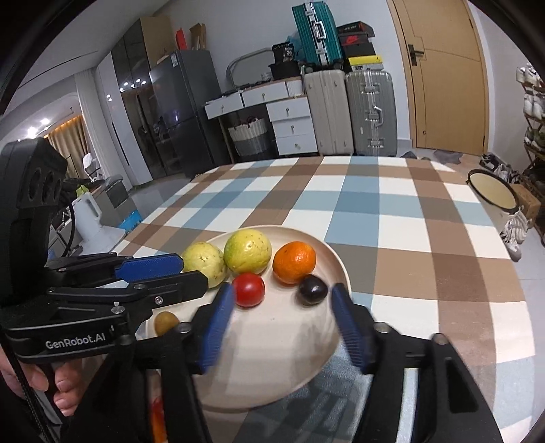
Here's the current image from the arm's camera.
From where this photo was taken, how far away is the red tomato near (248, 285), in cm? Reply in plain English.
The estimated depth of the red tomato near (248, 285) from the camera is 18.5 cm.
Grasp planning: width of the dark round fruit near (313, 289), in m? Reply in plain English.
A gripper closing on the dark round fruit near (313, 289) needs an opening of about 0.026 m.
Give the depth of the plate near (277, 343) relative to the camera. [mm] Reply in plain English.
The camera is separated from the plate near (277, 343) by 162 mm.
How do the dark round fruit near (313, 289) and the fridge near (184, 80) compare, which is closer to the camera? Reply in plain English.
Between the dark round fruit near (313, 289) and the fridge near (184, 80), the lens is nearest to the dark round fruit.
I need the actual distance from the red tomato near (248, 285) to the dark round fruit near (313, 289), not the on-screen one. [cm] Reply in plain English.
The distance separating the red tomato near (248, 285) and the dark round fruit near (313, 289) is roughly 5.8 cm.
